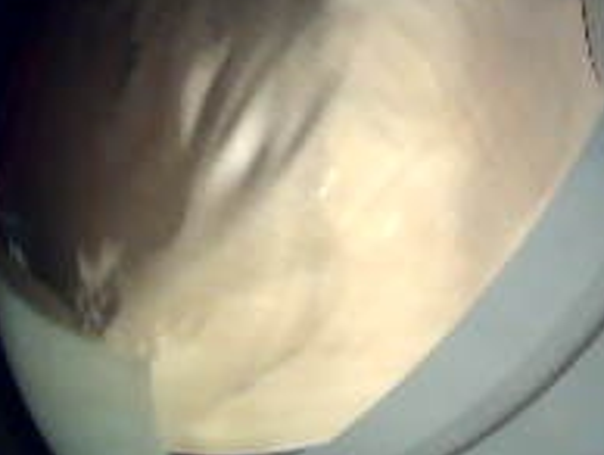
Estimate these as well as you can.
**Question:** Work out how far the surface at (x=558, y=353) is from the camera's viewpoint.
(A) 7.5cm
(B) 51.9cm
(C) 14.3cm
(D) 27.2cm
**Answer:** (D) 27.2cm

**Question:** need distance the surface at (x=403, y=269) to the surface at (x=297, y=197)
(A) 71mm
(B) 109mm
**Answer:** (A) 71mm

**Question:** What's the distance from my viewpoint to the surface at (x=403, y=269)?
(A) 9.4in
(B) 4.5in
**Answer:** (B) 4.5in

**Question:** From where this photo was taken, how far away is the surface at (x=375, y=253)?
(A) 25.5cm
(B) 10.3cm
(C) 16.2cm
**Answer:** (B) 10.3cm

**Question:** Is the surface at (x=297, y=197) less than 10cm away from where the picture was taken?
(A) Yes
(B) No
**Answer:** (A) Yes

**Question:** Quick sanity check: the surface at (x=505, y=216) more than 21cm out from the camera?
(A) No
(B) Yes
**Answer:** (A) No

